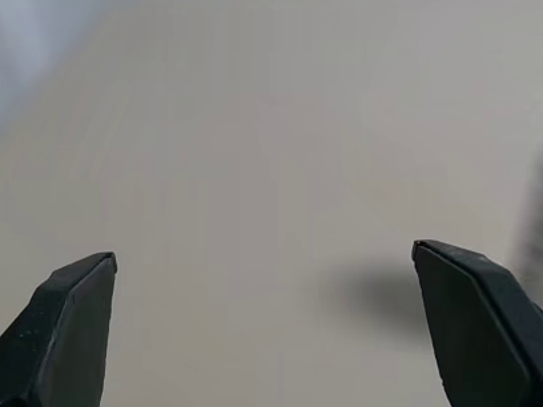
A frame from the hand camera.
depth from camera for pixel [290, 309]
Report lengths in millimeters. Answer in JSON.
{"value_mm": 306}
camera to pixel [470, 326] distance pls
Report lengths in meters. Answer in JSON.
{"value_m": 0.097}
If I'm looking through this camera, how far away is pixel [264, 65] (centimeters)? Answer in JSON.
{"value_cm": 64.2}
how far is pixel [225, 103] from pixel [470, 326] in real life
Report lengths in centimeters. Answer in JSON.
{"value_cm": 48.7}
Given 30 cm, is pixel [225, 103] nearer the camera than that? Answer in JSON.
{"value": false}
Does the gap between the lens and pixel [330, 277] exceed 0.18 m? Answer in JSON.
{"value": true}
